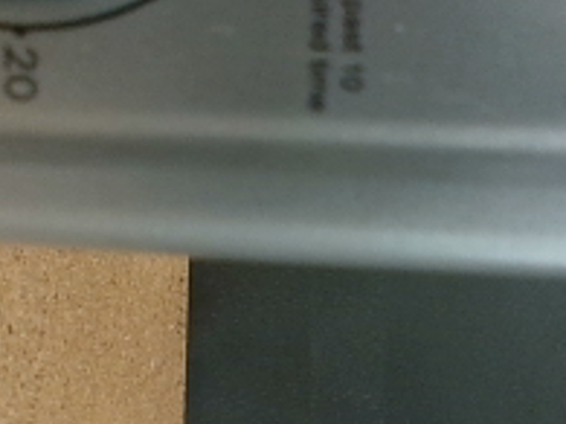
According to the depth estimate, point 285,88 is 7 centimetres from the camera.
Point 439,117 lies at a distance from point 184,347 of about 41 centimetres.
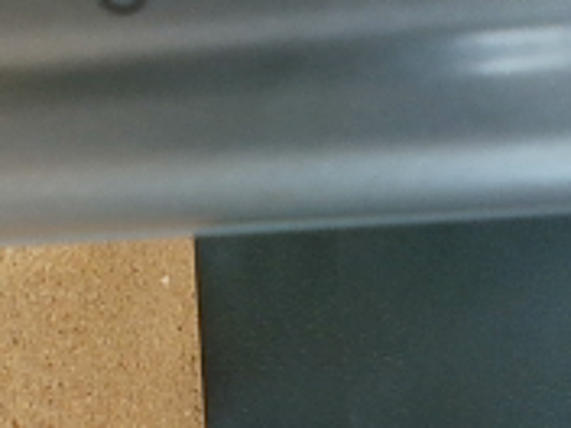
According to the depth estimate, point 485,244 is 41 centimetres from the camera.
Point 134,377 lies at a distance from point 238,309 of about 9 centimetres.
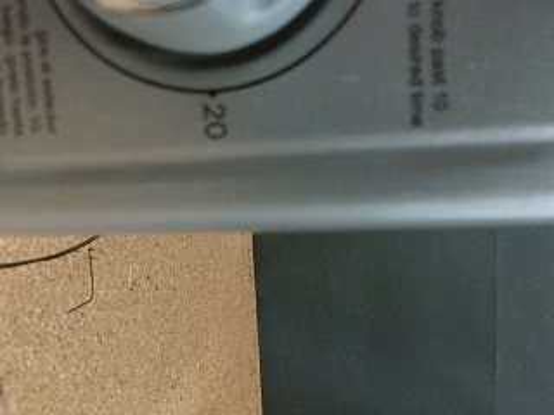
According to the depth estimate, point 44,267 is 20 centimetres from the camera.
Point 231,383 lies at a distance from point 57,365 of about 20 centimetres.
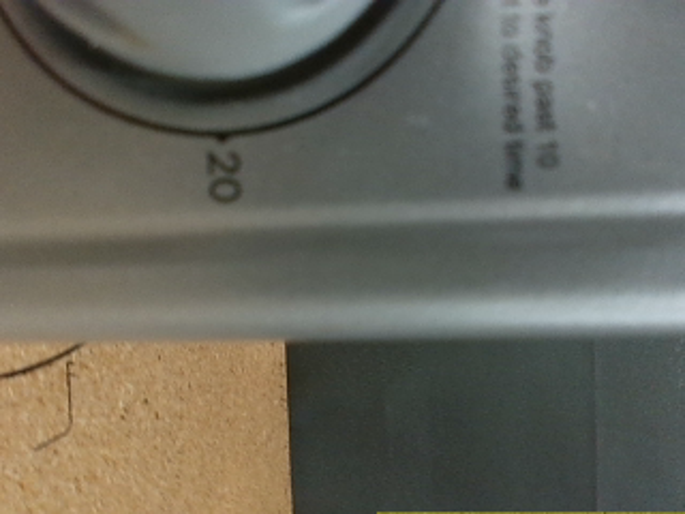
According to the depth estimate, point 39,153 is 6 centimetres from the camera.
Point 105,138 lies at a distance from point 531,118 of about 4 centimetres.
